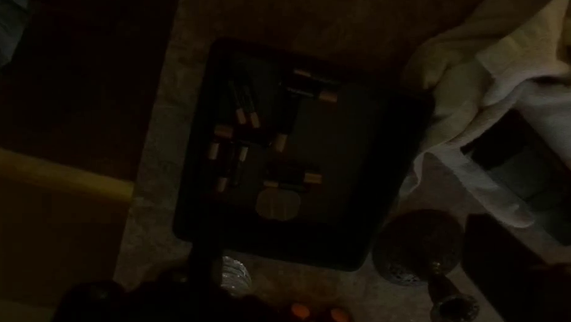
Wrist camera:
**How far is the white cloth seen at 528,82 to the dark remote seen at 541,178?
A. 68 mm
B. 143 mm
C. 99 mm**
C.

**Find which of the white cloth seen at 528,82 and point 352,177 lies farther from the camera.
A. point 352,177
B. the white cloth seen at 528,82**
A.

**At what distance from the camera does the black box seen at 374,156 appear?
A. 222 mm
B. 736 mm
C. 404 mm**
C.

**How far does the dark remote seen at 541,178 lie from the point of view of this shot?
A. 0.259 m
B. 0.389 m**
B.

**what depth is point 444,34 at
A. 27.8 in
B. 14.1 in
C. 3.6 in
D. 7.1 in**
B.

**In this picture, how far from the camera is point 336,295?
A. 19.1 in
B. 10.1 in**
A.

